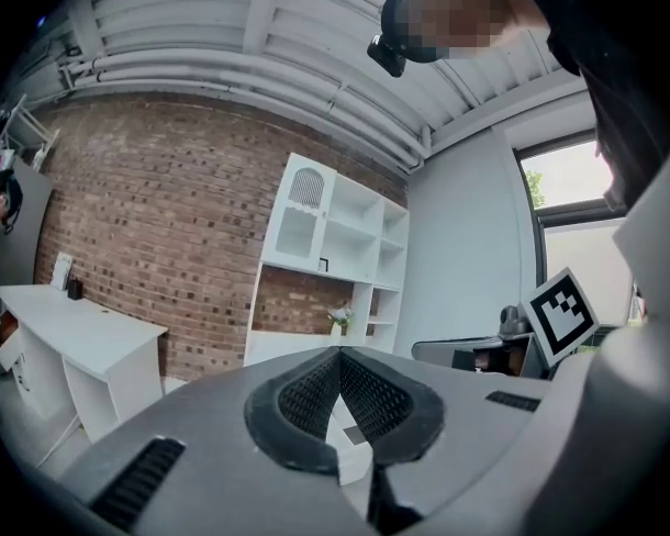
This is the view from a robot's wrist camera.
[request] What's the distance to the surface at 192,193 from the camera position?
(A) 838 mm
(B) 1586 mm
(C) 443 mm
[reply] (A)
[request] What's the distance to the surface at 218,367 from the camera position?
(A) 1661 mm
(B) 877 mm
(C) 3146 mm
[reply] (B)
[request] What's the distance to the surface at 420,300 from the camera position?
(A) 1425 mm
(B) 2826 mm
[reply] (A)
